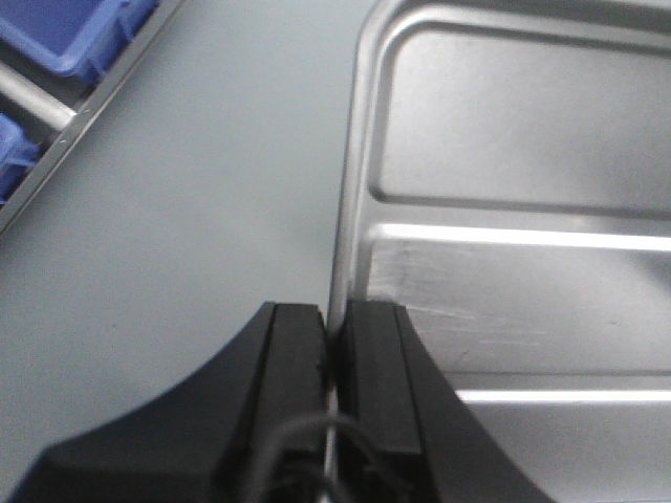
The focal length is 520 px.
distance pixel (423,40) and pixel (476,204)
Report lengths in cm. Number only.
4.1
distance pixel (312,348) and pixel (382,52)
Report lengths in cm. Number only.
6.4
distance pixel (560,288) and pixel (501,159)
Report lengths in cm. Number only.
3.9
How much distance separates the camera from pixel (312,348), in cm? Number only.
9.4
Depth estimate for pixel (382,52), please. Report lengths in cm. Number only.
11.2
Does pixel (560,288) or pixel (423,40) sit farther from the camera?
pixel (560,288)
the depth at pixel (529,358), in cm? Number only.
14.0
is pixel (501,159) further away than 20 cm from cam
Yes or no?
No
